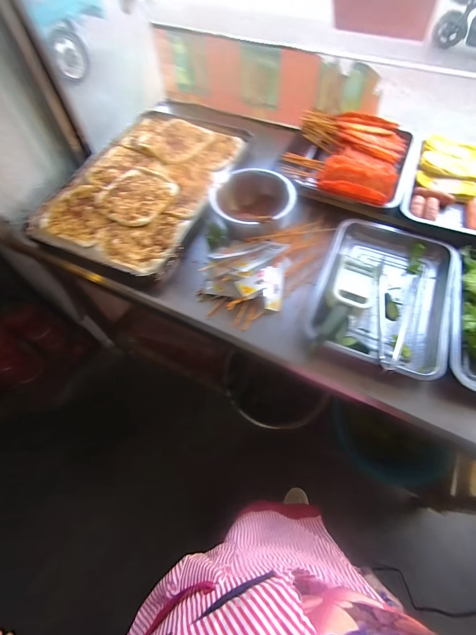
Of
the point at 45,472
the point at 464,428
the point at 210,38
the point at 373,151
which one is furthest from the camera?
the point at 45,472

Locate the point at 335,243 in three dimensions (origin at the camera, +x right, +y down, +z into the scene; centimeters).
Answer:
(22.5, -17.2, 68.9)

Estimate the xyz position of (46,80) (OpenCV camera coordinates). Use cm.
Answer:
(-47.5, -58.8, 73.8)

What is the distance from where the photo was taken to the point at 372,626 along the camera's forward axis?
204 millimetres

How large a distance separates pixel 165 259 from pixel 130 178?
1.071 feet

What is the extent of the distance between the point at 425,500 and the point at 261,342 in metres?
0.951

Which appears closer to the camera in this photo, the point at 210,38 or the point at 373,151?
the point at 373,151

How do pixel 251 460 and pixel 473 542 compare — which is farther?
pixel 251 460

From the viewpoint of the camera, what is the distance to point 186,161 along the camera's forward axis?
87.6 centimetres

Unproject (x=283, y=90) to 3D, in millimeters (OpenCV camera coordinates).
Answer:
(139, -694, 911)

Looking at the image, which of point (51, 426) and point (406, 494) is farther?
point (51, 426)

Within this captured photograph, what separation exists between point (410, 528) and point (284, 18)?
1707 millimetres

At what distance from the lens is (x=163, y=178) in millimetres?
827

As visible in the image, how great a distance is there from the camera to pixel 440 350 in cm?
55.8

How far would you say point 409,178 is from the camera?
0.739 metres

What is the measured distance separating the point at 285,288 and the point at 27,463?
4.508 feet

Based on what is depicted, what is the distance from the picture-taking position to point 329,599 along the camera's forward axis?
22.5 centimetres

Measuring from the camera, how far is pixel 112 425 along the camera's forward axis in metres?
1.456

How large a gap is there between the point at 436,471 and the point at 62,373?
1.541 meters

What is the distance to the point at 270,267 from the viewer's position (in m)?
0.665

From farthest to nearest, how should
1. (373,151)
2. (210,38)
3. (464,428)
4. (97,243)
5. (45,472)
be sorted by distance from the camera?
(45,472) > (210,38) > (373,151) > (97,243) > (464,428)

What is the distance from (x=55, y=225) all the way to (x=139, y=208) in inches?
8.79

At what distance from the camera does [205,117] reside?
3.413ft
